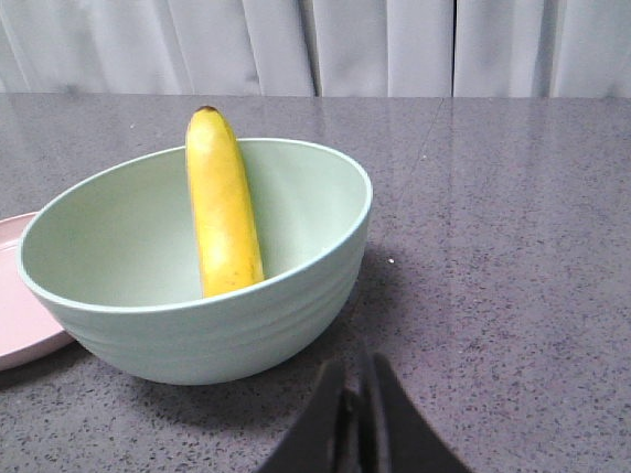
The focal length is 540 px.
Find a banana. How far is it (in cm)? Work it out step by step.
Position in the image: (221, 201)
Opposite edges: (190, 203), (249, 195)
Size in the image = sqrt((249 - 190)^2 + (203 - 195)^2) = 60 px
Actual size ≈ 3.9 cm
Distance from the camera = focal length * actual size / size in the image = 540 * 3.9 / 60 = 35.1 cm
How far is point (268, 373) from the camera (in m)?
0.33
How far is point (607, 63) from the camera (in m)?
0.66
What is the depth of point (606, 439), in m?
0.27
